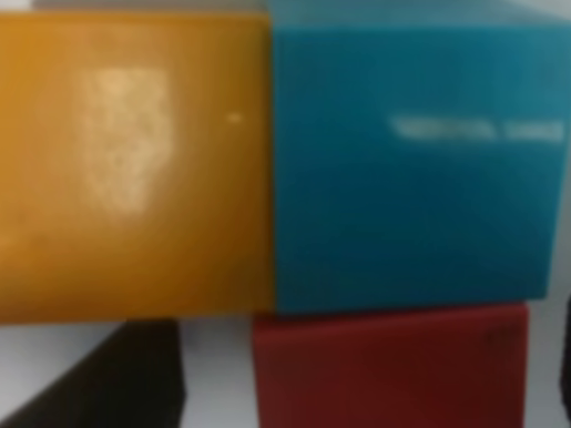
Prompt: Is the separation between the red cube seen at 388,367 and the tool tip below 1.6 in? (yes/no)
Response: Yes.

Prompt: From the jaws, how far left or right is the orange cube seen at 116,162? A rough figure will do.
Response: Left: 0.03 m.

